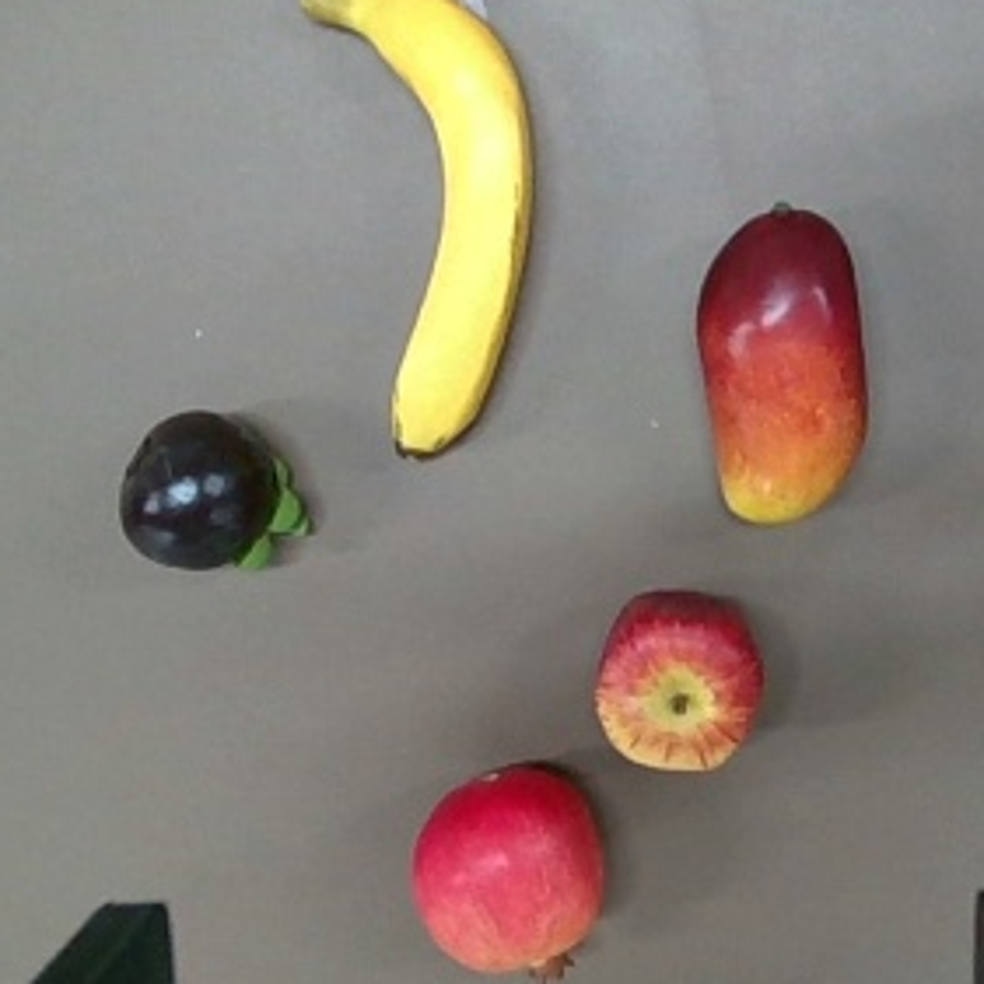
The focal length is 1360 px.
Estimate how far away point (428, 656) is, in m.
0.58
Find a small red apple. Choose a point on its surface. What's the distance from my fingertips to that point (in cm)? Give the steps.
Where the fingertips would meet: at (584, 927), depth ~ 16.4 cm
Small red apple: at (677, 677), depth ~ 51.6 cm
Forward = object depth - fingertip depth = 51.6 - 16.4 = 35.2 cm
Right of the fingertips ~ 1.3 cm
Down from the fingertips ~ 3.8 cm
Distance = sqrt(forward**2 + right**2 + down**2) = sqrt(35.2**2 + 1.3**2 + 3.8**2) = 35.4 cm
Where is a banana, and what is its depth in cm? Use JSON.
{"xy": [435, 47], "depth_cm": 51.8}
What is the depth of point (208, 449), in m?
0.53
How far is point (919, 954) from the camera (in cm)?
59.8
